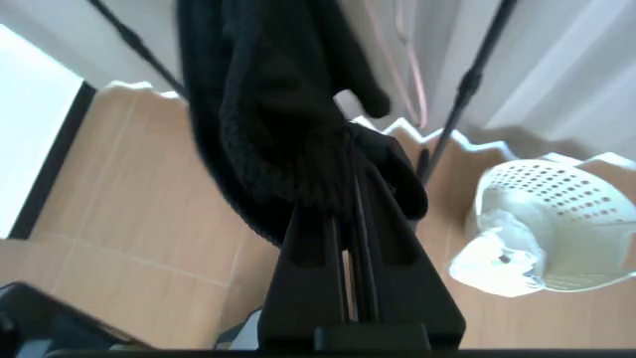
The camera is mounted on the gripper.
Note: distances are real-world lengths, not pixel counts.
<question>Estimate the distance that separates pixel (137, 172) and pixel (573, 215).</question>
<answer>approx. 6 feet</answer>
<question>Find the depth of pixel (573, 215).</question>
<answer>approx. 4 feet</answer>
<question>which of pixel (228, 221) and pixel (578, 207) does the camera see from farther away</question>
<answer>pixel (228, 221)</answer>
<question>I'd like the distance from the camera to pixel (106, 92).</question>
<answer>approx. 6 feet</answer>
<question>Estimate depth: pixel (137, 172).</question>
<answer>approx. 5 feet</answer>
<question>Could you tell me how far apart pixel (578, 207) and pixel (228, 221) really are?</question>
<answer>approx. 4 feet</answer>
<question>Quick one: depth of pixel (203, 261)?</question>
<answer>approx. 5 feet</answer>
